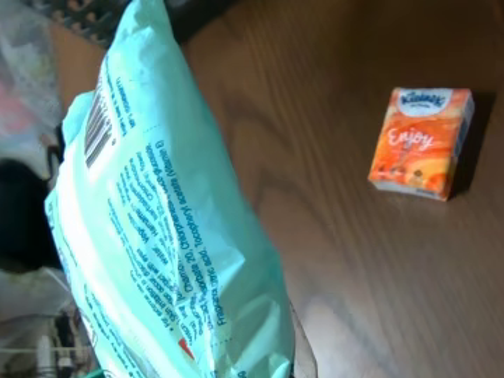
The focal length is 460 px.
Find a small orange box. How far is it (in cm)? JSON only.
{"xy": [429, 112], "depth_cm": 30.8}
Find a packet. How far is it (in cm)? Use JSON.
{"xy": [170, 259], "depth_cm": 8.9}
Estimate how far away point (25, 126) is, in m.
1.027
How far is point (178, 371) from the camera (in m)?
0.094
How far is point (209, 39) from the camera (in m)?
0.492
